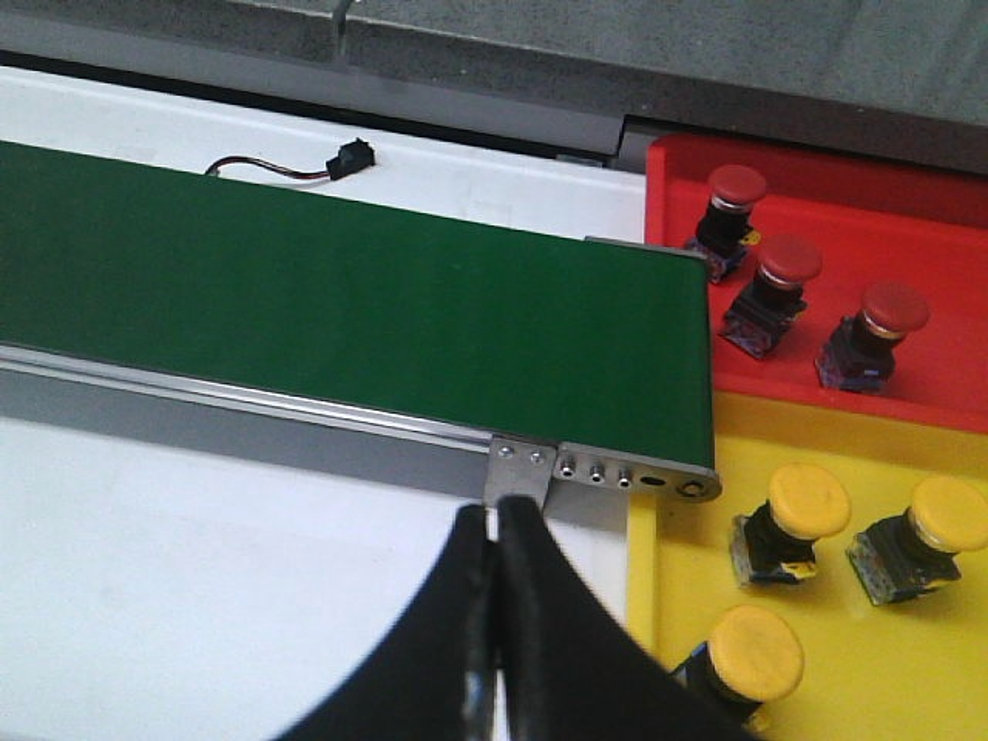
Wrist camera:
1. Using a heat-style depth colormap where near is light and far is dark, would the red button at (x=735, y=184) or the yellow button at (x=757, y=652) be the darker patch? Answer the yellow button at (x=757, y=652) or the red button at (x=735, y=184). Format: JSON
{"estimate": "the red button"}
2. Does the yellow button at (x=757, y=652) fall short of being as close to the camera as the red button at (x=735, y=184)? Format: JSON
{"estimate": "no"}
